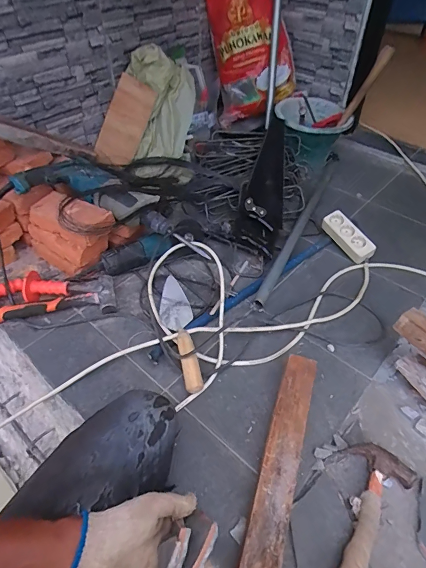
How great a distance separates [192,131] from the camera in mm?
1167

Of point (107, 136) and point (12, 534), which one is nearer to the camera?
point (12, 534)

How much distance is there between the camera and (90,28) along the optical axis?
1.01m

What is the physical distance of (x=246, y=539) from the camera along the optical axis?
0.54 meters

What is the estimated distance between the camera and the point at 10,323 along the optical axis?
2.722 feet

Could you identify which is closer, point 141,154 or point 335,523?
point 335,523

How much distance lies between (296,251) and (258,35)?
75.6 centimetres

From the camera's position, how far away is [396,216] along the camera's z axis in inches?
43.36

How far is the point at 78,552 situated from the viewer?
39.9cm

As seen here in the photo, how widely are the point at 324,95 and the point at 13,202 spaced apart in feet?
3.54

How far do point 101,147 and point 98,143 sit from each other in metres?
0.02

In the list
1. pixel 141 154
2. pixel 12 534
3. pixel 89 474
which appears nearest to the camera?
pixel 12 534

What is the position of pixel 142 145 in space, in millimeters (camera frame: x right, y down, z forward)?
(-213, -417, 1112)

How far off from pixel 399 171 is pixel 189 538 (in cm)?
123.1

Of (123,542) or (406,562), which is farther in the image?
(406,562)

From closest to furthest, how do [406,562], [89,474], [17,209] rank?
1. [89,474]
2. [406,562]
3. [17,209]

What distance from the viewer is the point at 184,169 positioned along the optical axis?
3.632 feet

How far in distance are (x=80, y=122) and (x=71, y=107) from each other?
0.169 ft

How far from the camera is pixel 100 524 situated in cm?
41.8

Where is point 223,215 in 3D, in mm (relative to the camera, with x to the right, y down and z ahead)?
(30, -205, 1098)

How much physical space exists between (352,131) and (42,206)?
1.11 meters

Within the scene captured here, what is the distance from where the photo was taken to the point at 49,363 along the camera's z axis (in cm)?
76.9

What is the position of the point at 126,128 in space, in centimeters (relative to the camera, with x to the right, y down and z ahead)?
(-25.9, -46.5, 110.3)
